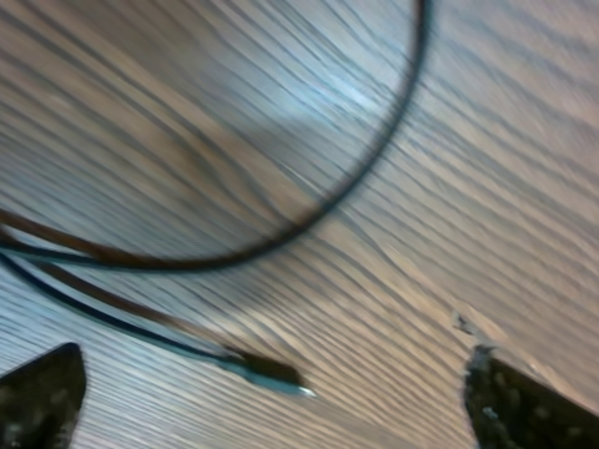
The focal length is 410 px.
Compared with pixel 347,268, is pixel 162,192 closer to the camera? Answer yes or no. Yes
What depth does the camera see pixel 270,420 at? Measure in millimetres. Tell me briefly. I'd estimate 182 mm.
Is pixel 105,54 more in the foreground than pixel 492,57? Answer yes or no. Yes
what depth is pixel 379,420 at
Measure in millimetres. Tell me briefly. Roughly 197 mm from the viewpoint.
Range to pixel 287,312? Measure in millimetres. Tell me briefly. The depth is 161 mm.
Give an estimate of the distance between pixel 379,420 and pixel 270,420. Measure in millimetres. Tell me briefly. It comes to 54 mm.
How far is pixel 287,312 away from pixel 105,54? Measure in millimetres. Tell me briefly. Best guess: 109 mm.
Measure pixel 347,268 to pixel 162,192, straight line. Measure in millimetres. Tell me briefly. roughly 75 mm
